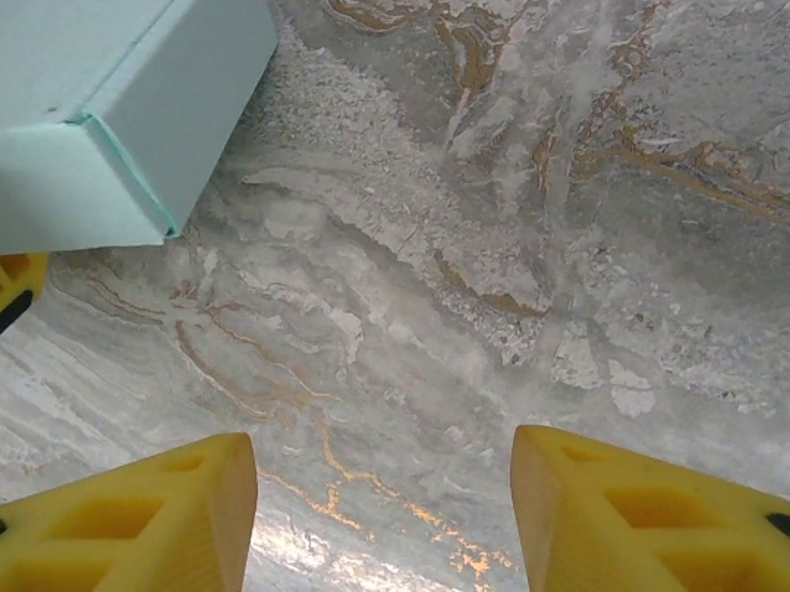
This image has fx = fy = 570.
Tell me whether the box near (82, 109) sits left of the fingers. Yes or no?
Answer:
yes
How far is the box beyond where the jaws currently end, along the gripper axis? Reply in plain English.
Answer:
To be level with the box, the gripper must still advance 6.5 cm.
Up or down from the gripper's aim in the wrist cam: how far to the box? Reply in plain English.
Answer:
Seen from the wrist camera, the box sits off the gripper axis vertically, at 4.3 cm up.
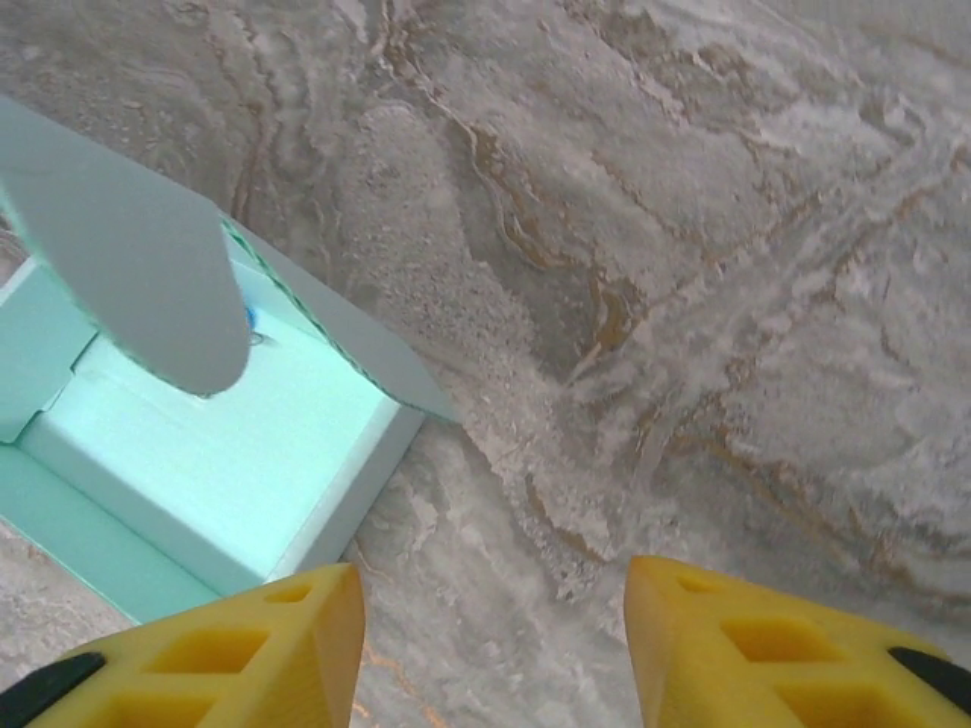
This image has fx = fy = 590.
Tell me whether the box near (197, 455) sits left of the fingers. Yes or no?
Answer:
yes
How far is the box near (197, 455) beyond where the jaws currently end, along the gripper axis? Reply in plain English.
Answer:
To be level with the box near (197, 455), the gripper must still advance 12.2 cm.
